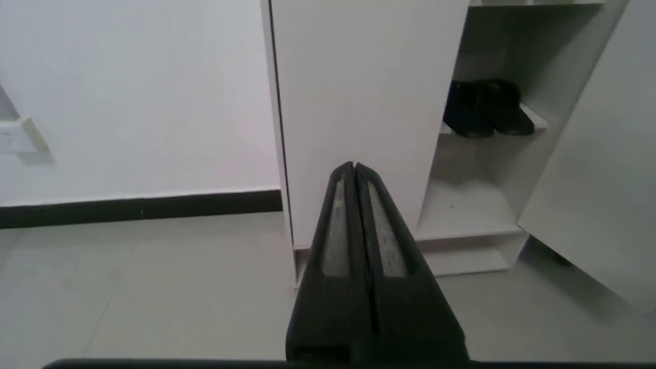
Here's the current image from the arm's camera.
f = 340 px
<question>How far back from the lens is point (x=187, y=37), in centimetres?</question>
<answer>59.7 centimetres</answer>
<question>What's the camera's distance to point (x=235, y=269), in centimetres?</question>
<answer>73.1 centimetres</answer>
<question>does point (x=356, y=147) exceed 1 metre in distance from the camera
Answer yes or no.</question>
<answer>no</answer>
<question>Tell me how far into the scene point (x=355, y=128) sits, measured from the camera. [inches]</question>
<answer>17.8 inches</answer>
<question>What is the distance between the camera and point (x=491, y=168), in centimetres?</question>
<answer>75.7 centimetres</answer>
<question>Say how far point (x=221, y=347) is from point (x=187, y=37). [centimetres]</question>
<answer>56.1 centimetres</answer>
